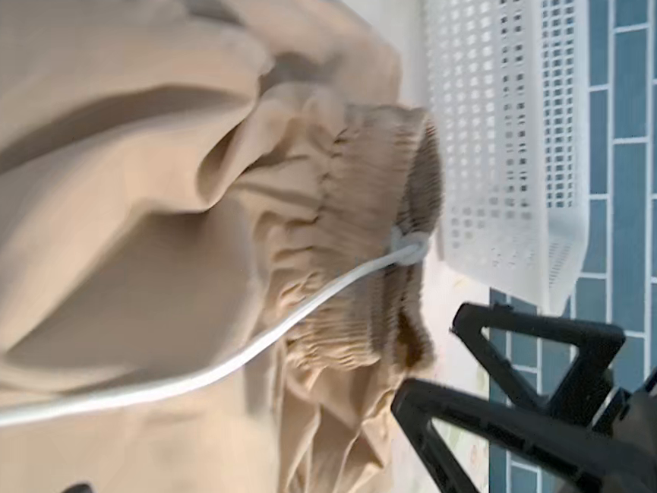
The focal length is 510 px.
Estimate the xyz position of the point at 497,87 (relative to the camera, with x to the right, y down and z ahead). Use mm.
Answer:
(135, -118, 394)

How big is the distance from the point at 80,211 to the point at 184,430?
0.245 feet

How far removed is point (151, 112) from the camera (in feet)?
0.542

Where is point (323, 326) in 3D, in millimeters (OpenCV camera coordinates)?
(-2, 32, 229)

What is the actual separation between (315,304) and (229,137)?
2.80 inches

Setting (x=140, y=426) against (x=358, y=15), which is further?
(x=358, y=15)

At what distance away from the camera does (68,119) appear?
0.154m

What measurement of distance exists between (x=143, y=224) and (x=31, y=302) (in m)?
0.042

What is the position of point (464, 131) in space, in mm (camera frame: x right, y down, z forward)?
(118, -93, 433)

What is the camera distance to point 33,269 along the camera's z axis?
0.145 metres

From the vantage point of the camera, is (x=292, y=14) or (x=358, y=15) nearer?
(x=292, y=14)

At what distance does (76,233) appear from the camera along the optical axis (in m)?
0.153

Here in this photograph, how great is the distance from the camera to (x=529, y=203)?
40.0cm

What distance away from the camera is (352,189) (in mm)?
234

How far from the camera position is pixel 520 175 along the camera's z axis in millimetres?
400

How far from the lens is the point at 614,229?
632mm

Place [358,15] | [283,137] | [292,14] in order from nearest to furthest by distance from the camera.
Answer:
[283,137], [292,14], [358,15]

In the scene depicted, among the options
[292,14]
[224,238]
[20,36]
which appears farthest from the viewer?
[292,14]

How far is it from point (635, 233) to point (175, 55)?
0.628 meters

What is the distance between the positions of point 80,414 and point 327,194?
4.96 inches

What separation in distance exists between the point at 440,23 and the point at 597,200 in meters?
0.354

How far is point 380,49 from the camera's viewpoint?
1.156 ft
